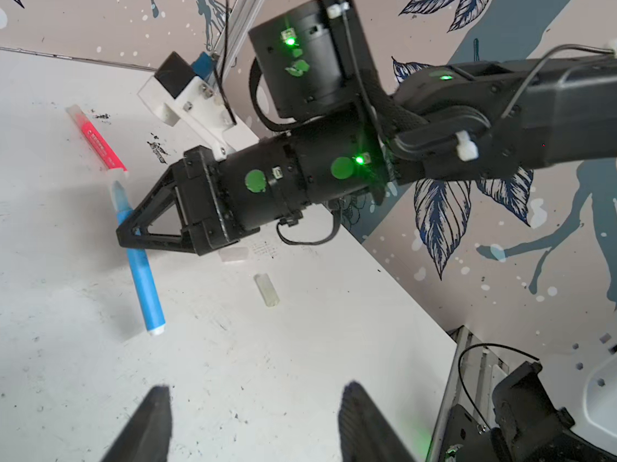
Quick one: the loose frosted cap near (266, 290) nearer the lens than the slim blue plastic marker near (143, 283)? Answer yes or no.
no
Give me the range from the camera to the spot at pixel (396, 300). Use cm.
Around 64.6 cm.
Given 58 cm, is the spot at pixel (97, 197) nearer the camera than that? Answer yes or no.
yes
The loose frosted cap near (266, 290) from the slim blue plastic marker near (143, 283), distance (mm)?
roughly 181 mm
